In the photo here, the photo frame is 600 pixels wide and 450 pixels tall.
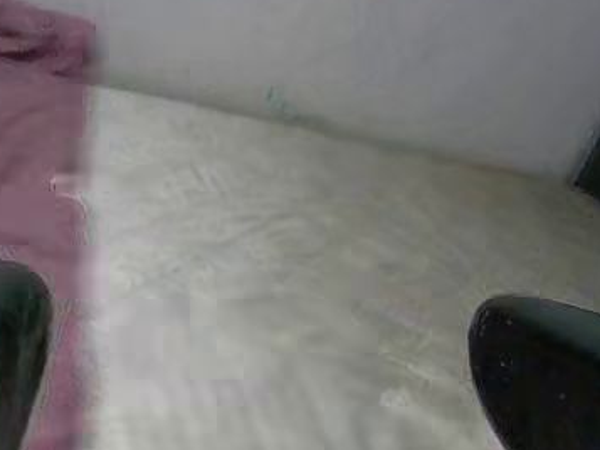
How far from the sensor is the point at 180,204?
3.321ft

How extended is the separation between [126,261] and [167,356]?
17.5 centimetres

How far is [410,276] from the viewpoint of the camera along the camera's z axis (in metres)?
1.069

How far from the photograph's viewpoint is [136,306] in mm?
758

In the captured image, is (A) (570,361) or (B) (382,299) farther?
(B) (382,299)

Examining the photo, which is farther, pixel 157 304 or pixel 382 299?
pixel 382 299

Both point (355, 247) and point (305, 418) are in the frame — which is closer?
point (305, 418)

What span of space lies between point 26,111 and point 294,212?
1.487ft

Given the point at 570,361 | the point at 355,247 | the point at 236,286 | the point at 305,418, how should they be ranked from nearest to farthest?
the point at 570,361
the point at 305,418
the point at 236,286
the point at 355,247

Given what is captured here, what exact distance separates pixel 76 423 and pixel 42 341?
50.7 cm

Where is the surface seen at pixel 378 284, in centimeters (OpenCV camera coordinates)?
(11.3, 8.9, 101.0)

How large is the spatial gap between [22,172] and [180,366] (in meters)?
0.372

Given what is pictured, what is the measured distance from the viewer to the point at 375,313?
0.932 metres

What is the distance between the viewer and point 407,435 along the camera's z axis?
0.733 metres

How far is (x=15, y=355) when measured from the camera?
0.082 meters

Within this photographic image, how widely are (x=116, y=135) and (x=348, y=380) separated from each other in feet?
2.024

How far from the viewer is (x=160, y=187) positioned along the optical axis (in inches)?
40.72

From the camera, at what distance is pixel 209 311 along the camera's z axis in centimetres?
79.9

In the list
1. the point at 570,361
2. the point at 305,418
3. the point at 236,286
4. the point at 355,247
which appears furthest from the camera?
the point at 355,247

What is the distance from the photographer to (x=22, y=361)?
0.086 meters

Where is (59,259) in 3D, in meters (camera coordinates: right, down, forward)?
(-0.274, 0.039, 0.751)

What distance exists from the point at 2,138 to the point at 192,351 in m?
0.450

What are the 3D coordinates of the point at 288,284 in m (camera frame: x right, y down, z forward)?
(-0.017, 0.081, 0.917)
